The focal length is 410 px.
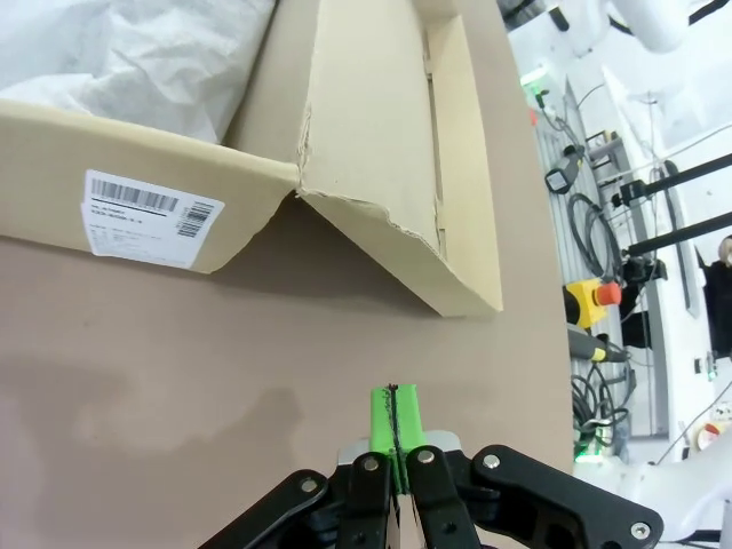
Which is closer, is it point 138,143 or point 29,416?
point 138,143

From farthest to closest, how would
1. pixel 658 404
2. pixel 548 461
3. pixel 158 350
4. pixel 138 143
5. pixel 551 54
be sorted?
1. pixel 658 404
2. pixel 551 54
3. pixel 548 461
4. pixel 158 350
5. pixel 138 143

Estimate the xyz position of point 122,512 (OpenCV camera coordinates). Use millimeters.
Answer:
(-125, 107, 159)

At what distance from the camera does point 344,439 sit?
0.797ft

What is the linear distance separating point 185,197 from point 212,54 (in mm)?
100

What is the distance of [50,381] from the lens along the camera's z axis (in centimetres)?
15.3

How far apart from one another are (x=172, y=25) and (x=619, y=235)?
3.447 feet

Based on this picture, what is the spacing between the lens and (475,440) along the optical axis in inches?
12.16

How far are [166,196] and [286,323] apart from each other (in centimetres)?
12.7

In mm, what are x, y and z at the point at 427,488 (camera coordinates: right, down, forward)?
(12, 45, 89)

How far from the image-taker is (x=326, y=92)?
149 mm

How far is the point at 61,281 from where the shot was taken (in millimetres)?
165

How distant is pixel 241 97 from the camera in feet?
0.714

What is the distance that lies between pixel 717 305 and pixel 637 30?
4.088 ft

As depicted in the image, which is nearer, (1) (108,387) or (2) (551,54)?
(1) (108,387)

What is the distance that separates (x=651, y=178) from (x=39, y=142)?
122.8 cm

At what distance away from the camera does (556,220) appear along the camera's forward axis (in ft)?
2.422

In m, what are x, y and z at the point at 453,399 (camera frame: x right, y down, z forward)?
(0.060, 0.078, 0.303)

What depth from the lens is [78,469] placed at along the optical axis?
0.151m

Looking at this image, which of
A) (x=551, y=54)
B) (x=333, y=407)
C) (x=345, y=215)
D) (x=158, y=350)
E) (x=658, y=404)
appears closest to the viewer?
(x=345, y=215)

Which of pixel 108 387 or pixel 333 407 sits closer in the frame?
pixel 108 387

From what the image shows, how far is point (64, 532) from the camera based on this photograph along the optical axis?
0.448 feet

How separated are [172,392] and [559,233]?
2.403 ft
